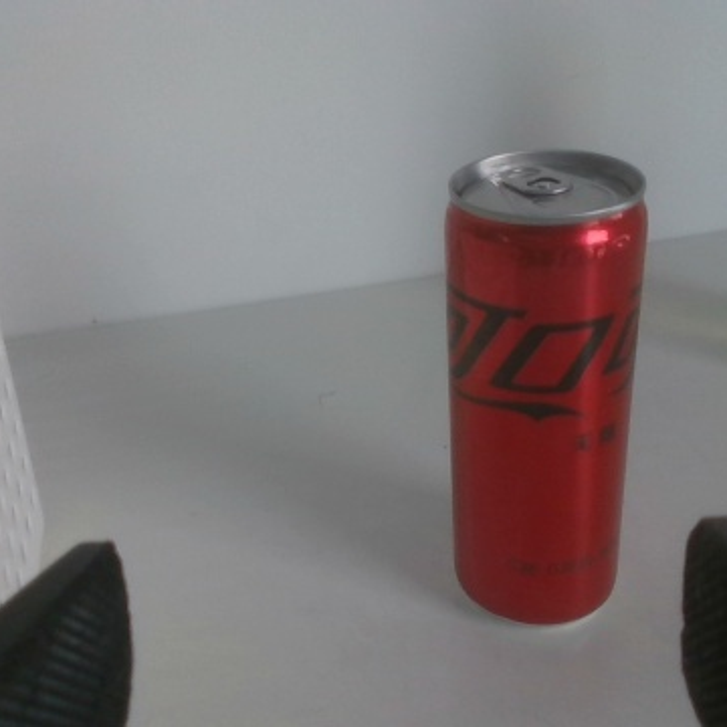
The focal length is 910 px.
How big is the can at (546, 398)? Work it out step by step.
Actual size ~ 15.8 cm
Endpoints: (546, 152), (546, 625)
Size in the image = 625 - 152 = 473 px
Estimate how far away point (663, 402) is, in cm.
44.3
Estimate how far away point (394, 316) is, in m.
0.546
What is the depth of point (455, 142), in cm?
54.2
